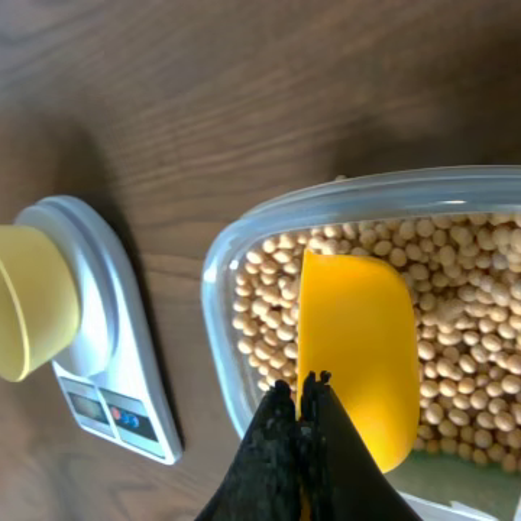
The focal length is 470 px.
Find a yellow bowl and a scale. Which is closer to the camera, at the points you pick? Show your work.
Yellow bowl: pixel (10, 274), depth ≈ 30.1 cm
Scale: pixel (107, 374), depth ≈ 37.7 cm
Comparison: 30.1 < 37.7
Closer: yellow bowl
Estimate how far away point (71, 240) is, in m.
0.330
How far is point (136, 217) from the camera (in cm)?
33.9
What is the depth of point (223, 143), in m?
0.268
